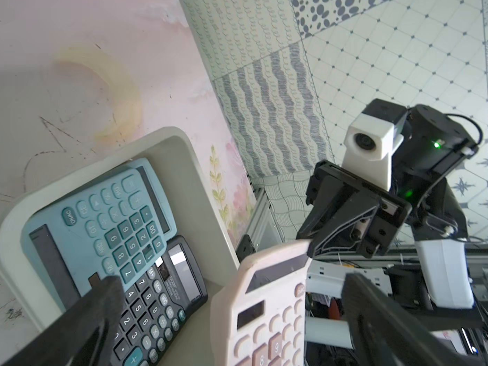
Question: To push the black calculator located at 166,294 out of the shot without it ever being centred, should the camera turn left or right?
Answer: right

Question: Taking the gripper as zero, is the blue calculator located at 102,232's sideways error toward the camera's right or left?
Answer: left

